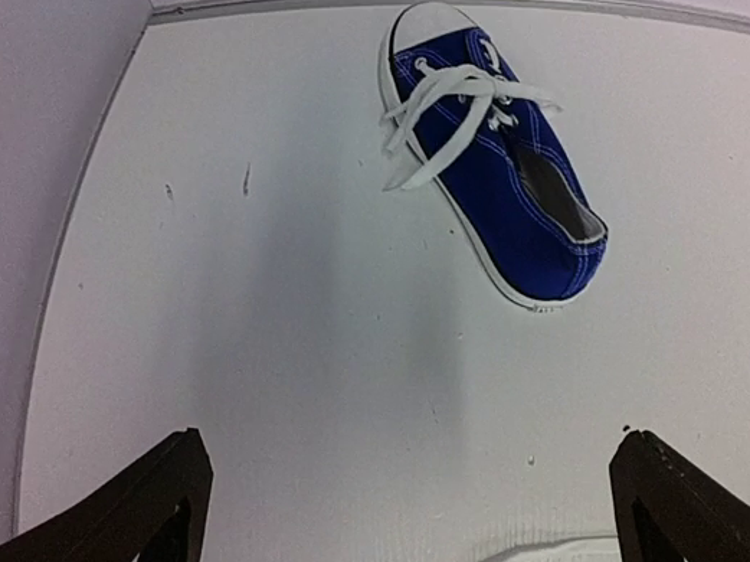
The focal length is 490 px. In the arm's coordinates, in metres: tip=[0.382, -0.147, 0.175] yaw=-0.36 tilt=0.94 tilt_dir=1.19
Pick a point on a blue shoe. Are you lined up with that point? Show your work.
Blue shoe: at (478, 133)
Going straight down, the gripper lands at: (409, 460)
Error right in the picture ≈ 0.039 m
Error up in the picture ≈ 0.175 m
Picture right, in the arm's axes = (cos(yaw), sin(yaw)) = (cos(-0.36), sin(-0.36)) = (0.936, -0.352)
Picture up, in the arm's axes = (-sin(yaw), cos(yaw)) = (0.352, 0.936)
Move = error right · picture right + error up · picture up = 0.039 · (0.936, -0.352) + 0.175 · (0.352, 0.936) = (0.098, 0.150) m
Target = tip + move = (0.382, -0.147) + (0.098, 0.150) = (0.480, 0.003) m
Distance to move = √(0.098² + 0.150²) = 0.179 m
Lined up (within 0.02 m)? 0.179 ≥ 0.02, so no
